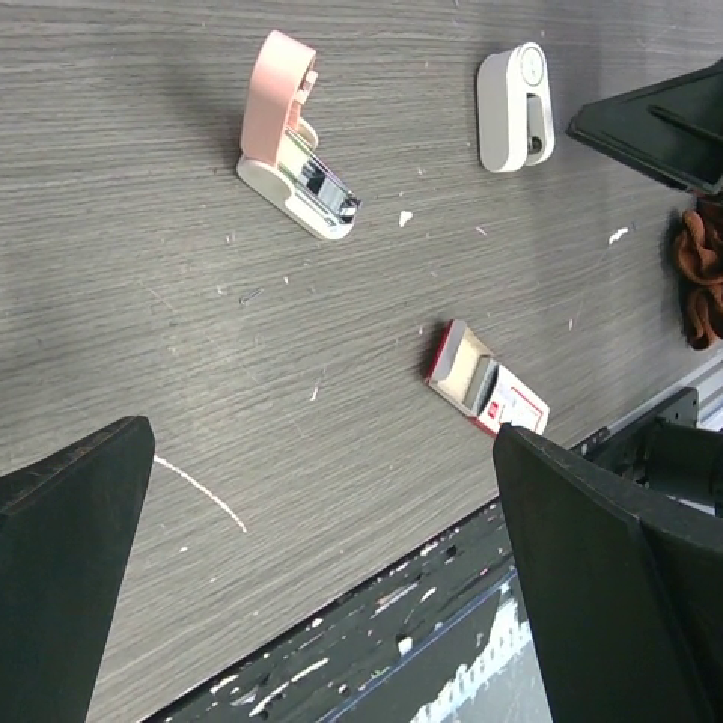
Check whether the width of the small white stapler at (515, 121) is under 2 cm.
A) Yes
B) No
Answer:
B) No
How long would the small white stapler at (515, 121) be if I held it up to a ruler?
A) 3.5 cm
B) 6.1 cm
C) 2.0 cm
Answer:
B) 6.1 cm
Checking: how far is the small white stapler at (515, 121) from my camera right now?
A) 16.2 cm
B) 32.5 cm
Answer:
B) 32.5 cm
